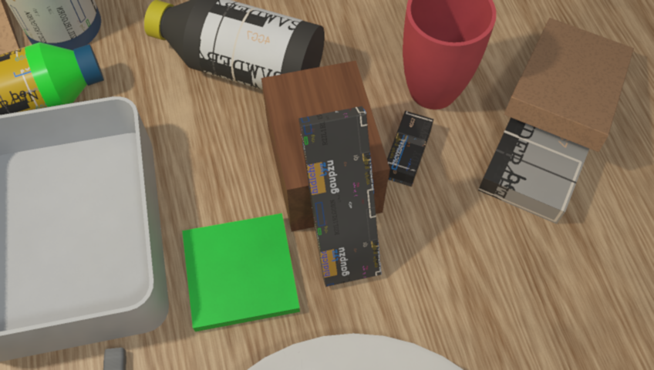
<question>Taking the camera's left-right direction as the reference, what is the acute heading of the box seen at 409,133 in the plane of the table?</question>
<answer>70°</answer>
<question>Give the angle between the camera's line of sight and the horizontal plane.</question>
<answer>62°</answer>
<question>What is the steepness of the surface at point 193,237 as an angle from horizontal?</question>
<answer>0°</answer>
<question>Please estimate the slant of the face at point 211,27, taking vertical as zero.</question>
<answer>65°</answer>
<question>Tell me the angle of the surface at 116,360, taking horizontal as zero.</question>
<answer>0°</answer>
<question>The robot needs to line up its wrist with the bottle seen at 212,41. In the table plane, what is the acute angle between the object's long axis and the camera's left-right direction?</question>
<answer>20°</answer>
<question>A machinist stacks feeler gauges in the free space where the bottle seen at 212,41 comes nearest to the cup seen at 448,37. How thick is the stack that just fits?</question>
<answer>6.5 centimeters</answer>
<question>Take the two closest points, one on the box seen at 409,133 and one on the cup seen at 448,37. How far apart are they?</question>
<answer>1.4 centimeters</answer>
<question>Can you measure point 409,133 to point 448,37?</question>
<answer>8.7 centimeters</answer>
